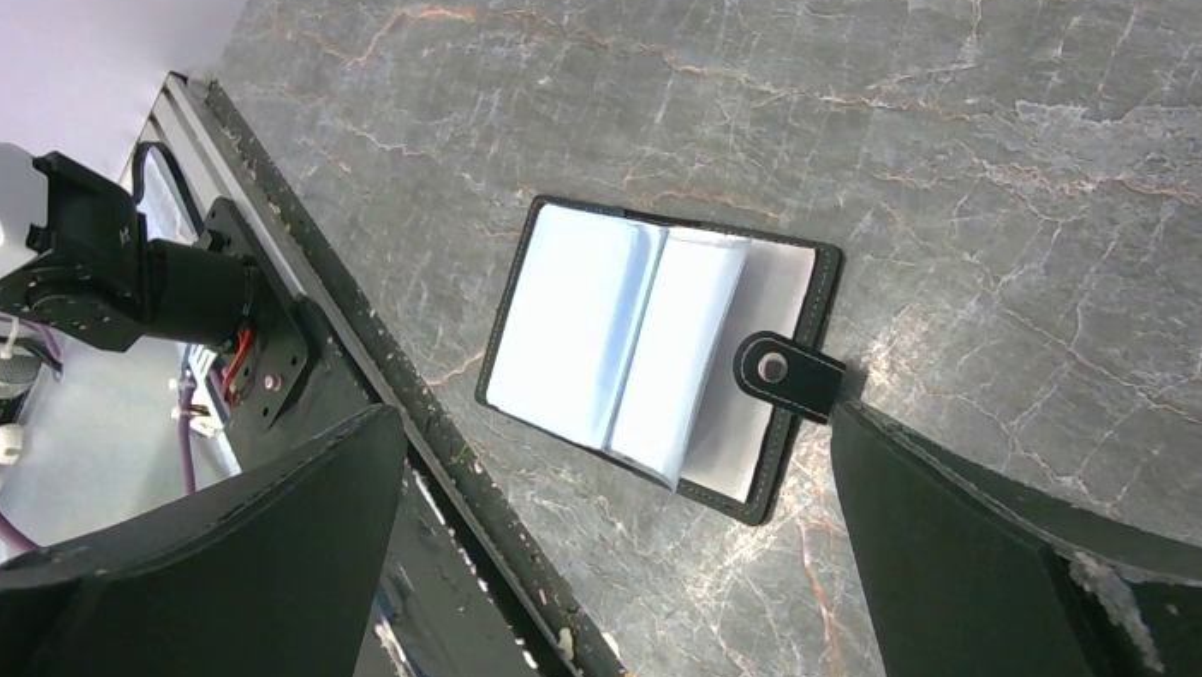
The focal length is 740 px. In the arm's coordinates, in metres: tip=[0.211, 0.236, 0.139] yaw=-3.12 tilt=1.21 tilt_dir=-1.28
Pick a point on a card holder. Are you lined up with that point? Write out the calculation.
Card holder: at (586, 331)
Spot straight below the gripper: (841, 458)
Offset right in the picture: about -0.102 m
Offset up in the picture: about 0.058 m
Picture right, in the arm's axes = (cos(yaw), sin(yaw)) = (cos(-3.12), sin(-3.12)) = (-1.000, -0.022)
Picture up, in the arm's axes = (-sin(yaw), cos(yaw)) = (0.022, -1.000)
Move = offset right * picture right + offset up * picture up = -0.102 * (-1.000, -0.022) + 0.058 * (0.022, -1.000) = (0.103, -0.056) m
Target = tip + move = (0.211, 0.236) + (0.103, -0.056) = (0.314, 0.180) m
Distance to move = sqrt(0.103^2 + (-0.056)^2) = 0.117 m
Lined up (within 0.02 m)? 0.117 >= 0.02, so no
